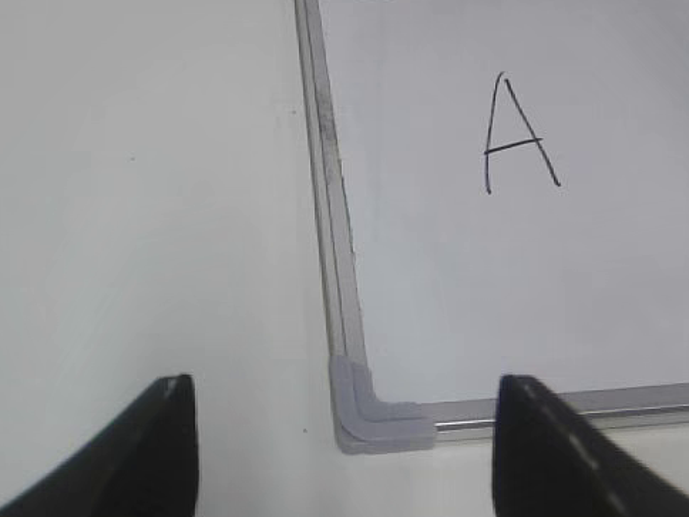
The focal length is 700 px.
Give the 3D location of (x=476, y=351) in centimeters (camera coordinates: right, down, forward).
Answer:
(7.1, 5.0, 38.3)

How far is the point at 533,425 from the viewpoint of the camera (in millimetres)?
99

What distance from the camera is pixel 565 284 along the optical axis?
1.335ft

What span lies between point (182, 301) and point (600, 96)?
32.0cm

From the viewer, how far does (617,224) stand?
0.432m

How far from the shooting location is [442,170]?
1.514 feet

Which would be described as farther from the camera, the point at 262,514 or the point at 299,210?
the point at 299,210

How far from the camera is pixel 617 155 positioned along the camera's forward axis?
0.465 metres

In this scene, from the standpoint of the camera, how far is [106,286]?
415 millimetres

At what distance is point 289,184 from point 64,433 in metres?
0.202

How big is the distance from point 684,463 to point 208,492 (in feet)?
0.754

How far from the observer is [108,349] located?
0.391 meters

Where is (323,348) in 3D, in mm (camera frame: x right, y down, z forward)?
(-12, 50, 389)

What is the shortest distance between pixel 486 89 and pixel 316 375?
253mm

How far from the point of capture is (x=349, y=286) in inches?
16.10

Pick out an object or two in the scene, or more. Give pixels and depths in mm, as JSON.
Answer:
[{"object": "white desk", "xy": [79, 208], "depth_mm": 452}]

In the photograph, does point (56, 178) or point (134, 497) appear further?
point (56, 178)

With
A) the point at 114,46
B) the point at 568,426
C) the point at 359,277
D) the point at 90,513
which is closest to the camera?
the point at 90,513
